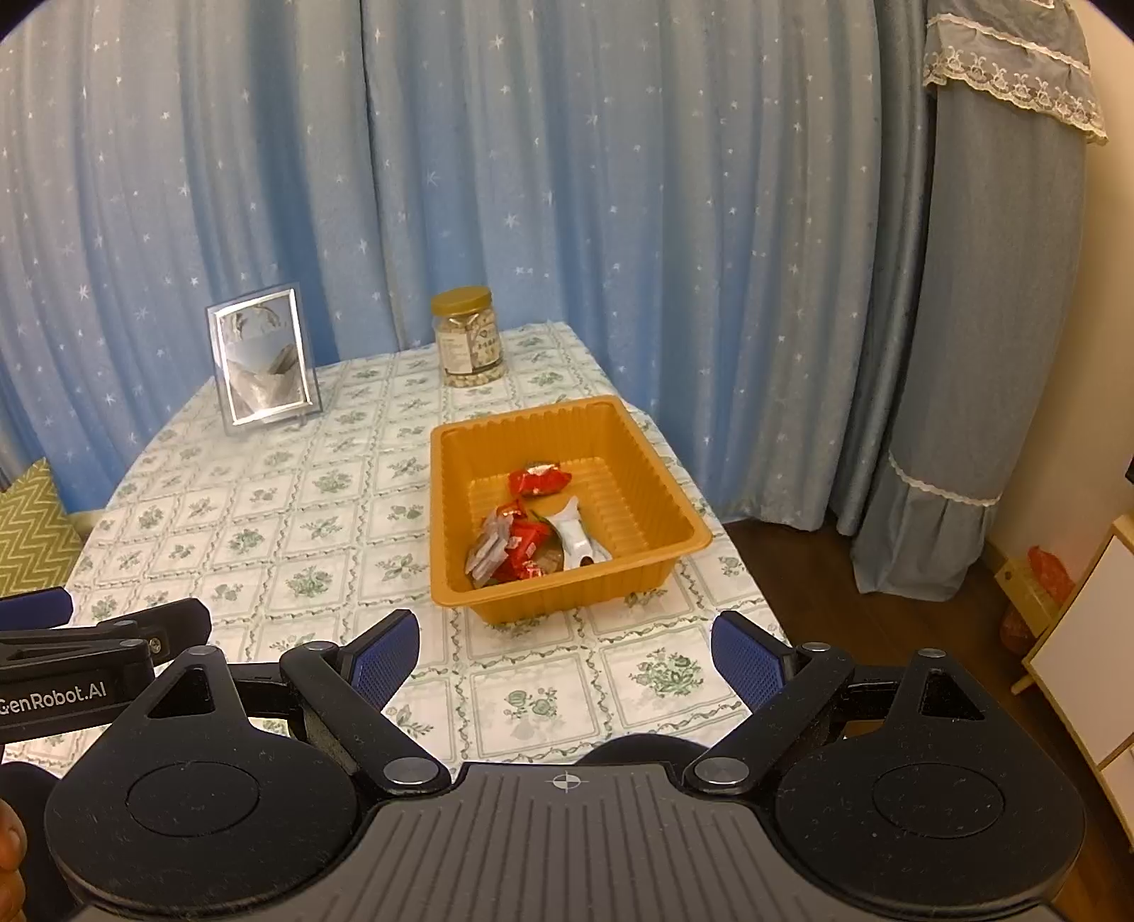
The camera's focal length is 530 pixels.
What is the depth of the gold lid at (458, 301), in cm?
77.3
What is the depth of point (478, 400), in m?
0.75
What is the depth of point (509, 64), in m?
0.72
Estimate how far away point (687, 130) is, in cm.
83.6
